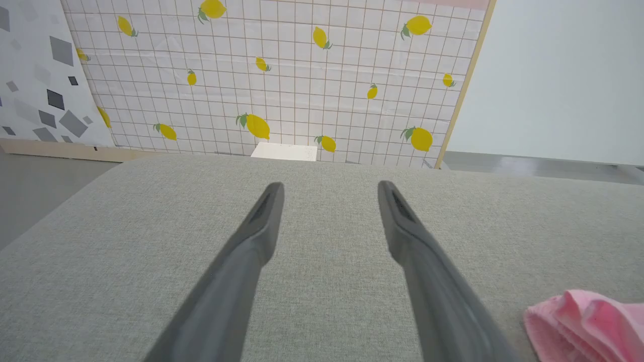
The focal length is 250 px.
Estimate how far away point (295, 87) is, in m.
0.792
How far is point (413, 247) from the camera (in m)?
0.079
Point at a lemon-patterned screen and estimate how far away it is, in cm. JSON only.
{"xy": [302, 75], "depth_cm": 77.1}
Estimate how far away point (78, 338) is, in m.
0.160
